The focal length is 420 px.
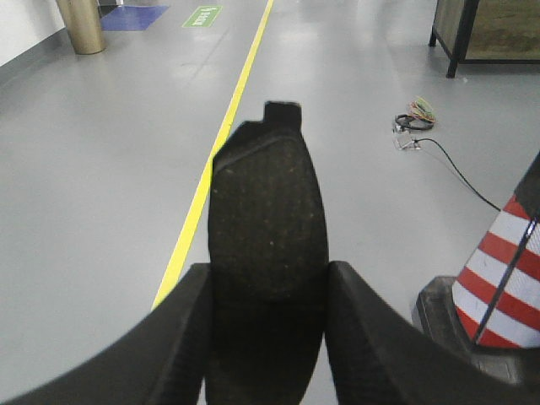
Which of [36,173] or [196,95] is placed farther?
[196,95]

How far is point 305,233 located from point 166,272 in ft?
4.685

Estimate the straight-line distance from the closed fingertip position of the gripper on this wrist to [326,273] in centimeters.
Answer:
1.7

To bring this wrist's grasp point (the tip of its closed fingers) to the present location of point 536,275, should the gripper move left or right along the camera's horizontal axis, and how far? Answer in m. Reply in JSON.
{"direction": "right", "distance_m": 0.621}

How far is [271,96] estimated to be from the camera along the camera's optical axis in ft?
8.418

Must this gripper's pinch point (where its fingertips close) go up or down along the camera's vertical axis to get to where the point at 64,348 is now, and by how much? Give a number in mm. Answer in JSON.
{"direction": "down", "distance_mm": 448}

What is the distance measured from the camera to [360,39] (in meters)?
3.341

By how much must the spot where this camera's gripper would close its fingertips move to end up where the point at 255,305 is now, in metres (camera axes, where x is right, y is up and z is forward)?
(-0.004, -0.004, 0.000)

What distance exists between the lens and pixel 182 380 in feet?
0.268

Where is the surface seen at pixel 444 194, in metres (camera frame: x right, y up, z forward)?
(0.739, -0.026, 1.766)

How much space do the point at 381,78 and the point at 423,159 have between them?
3.086 ft

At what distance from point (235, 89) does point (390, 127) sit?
1.012 metres

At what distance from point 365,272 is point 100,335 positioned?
34.62 inches

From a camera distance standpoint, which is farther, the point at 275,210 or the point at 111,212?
the point at 111,212

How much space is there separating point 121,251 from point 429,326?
108.5 cm

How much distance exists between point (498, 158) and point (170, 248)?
60.67 inches

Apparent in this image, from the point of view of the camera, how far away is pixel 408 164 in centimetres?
194.8

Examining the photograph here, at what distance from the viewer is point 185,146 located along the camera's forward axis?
2142 mm

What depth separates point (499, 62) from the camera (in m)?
2.634

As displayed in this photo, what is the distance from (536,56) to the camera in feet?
8.464

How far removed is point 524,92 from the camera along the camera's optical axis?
248.6 centimetres

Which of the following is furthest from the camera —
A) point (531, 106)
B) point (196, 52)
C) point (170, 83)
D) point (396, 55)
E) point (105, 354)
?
point (196, 52)

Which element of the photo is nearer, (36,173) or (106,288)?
(106,288)

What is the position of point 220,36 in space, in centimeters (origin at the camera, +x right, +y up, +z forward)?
(-40.9, 128.1, 352.2)

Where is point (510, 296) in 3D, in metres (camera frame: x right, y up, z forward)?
(0.583, -0.262, 1.013)

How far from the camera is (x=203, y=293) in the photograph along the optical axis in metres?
0.101

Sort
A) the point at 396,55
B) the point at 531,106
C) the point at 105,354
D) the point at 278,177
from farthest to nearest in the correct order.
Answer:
the point at 396,55
the point at 531,106
the point at 278,177
the point at 105,354
